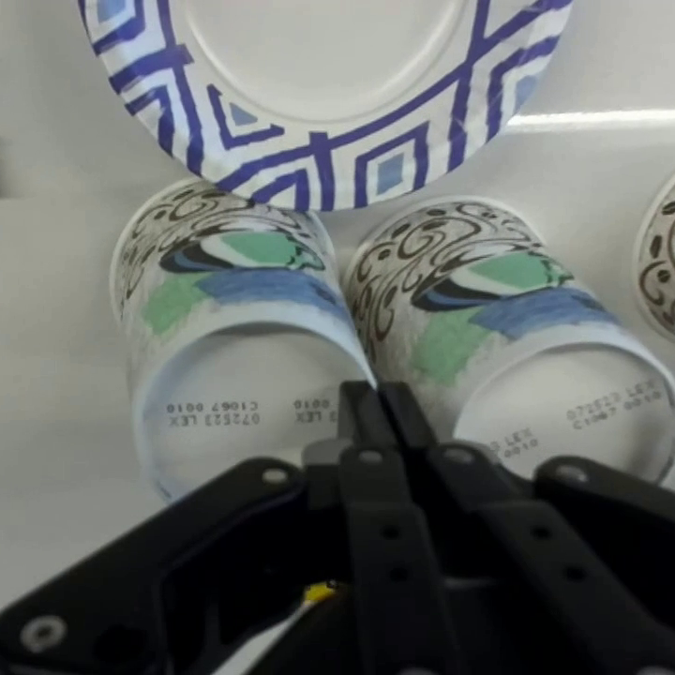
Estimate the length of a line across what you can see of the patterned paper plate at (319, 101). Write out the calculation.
Real span ≈ 12.4 cm
Edges: (126, 104), (520, 104)
Span in pixels = 520 − 126 = 394 px
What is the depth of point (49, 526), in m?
0.318
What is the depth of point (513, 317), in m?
0.185
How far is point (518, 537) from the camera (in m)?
0.096
